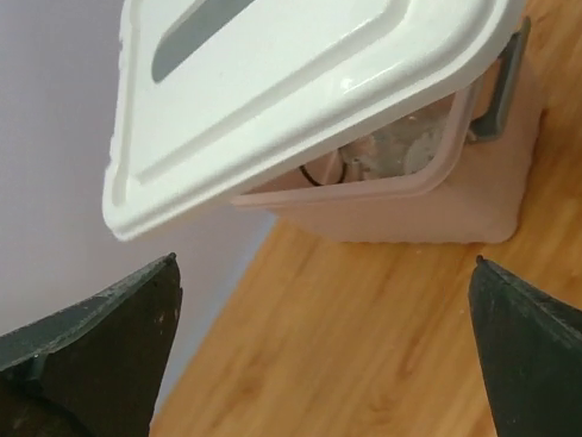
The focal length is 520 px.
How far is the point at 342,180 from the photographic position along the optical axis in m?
0.622

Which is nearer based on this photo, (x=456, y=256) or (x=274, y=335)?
(x=456, y=256)

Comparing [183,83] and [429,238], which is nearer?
[183,83]

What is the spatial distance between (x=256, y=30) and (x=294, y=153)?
0.073 metres

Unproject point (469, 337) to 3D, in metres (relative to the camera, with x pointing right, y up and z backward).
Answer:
(0.153, -0.102, -0.432)

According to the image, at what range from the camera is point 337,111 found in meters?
0.202

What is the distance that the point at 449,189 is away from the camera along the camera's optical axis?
37.1 centimetres

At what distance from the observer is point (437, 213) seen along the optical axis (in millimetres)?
408

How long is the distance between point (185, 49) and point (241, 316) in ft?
1.507

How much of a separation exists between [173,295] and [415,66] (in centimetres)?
11.1

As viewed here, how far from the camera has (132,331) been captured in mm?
113

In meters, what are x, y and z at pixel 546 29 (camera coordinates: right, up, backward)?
(0.279, 0.207, -0.535)

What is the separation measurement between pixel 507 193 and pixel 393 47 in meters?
0.284

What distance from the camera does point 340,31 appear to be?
0.202m

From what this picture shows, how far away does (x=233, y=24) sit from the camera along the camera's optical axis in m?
0.273

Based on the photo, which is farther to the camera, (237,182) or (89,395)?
(237,182)

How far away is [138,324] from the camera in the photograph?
0.118 meters

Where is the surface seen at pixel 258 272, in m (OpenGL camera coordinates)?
(-0.043, -0.074, -0.726)

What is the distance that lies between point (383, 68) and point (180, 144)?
13.4cm

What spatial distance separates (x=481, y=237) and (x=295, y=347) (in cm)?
25.6

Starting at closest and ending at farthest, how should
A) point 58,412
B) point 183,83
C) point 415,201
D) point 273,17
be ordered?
point 58,412 → point 273,17 → point 183,83 → point 415,201

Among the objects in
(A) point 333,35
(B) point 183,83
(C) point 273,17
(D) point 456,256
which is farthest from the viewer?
(D) point 456,256

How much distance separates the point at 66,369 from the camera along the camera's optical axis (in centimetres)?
8.6
